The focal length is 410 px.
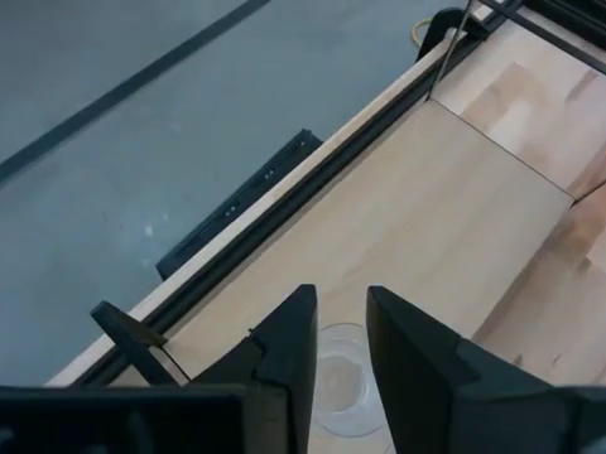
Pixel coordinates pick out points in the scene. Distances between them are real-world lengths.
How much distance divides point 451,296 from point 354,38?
1619mm

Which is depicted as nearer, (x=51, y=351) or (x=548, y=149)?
(x=548, y=149)

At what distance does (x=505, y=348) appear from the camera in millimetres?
410

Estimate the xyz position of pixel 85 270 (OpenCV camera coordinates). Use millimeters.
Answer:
(-694, 139, 1297)

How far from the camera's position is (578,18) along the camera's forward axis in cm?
59.8

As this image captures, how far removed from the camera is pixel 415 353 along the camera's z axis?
69 millimetres

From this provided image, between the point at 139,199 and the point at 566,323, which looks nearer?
the point at 566,323

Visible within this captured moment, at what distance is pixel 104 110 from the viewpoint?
5.137 ft

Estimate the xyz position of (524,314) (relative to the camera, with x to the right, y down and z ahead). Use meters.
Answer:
(0.233, 0.092, 0.425)

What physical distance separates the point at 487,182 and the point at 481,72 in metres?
0.216

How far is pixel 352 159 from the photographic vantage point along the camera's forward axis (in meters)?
0.484

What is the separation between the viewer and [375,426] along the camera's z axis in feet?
1.102

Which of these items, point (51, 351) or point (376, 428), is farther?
point (51, 351)

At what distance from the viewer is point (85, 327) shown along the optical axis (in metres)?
1.222

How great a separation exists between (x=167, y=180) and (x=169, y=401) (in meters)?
1.493

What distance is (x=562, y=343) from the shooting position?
41.4 cm

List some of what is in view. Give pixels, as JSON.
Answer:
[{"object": "glass", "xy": [338, 386]}]

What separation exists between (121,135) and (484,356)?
5.427 ft
